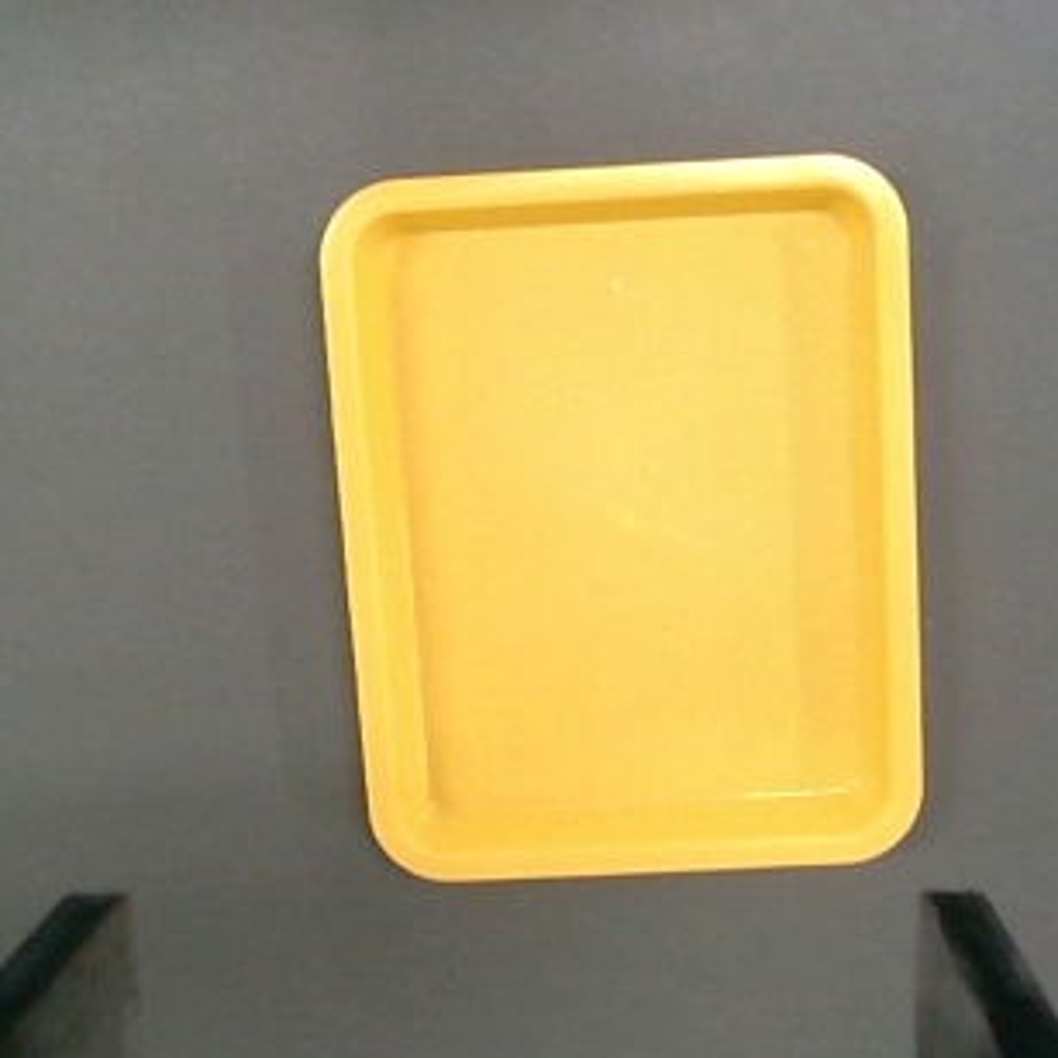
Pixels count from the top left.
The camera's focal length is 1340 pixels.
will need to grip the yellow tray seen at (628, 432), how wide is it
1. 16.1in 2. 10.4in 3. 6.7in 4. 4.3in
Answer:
2
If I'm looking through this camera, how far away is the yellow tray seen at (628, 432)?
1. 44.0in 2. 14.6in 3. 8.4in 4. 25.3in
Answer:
4
